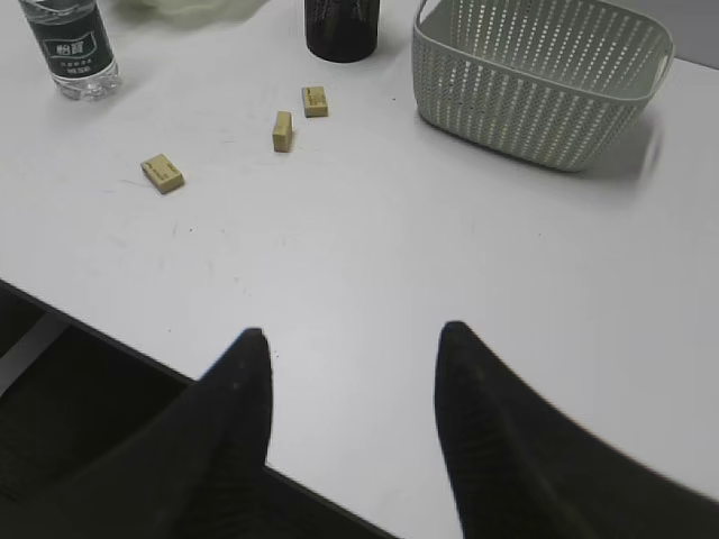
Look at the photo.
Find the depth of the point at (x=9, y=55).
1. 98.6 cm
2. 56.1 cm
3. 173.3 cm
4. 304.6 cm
2

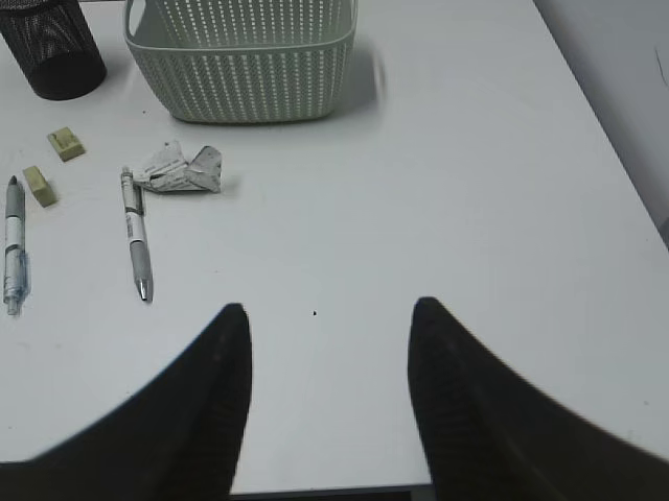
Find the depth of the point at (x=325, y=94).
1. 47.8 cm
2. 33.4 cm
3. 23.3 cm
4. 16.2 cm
1

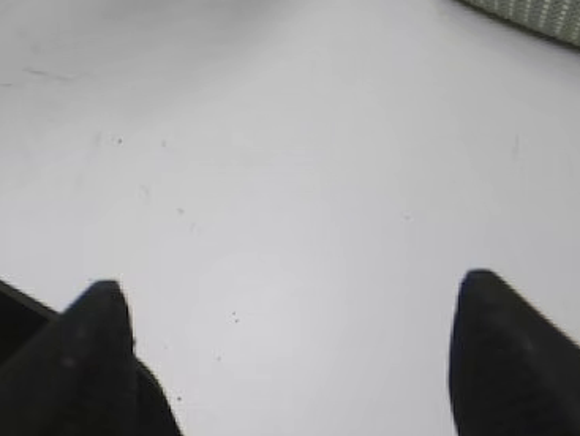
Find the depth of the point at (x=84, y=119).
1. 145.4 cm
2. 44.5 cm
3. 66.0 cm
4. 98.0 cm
2

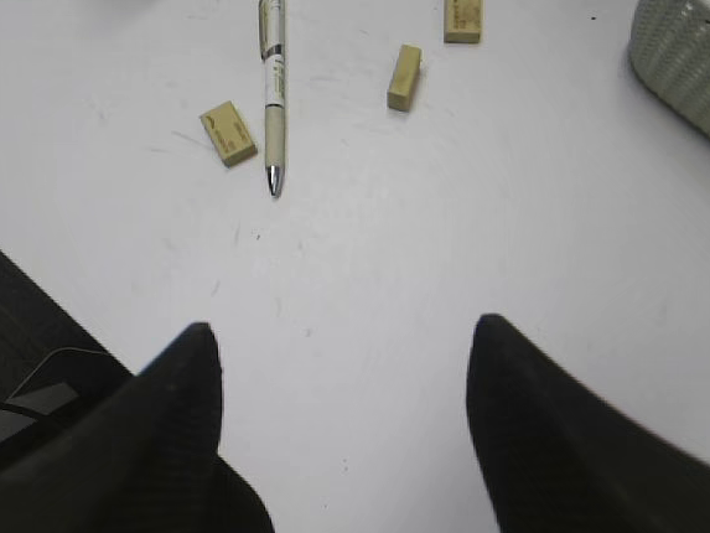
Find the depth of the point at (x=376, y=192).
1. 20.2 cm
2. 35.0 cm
2

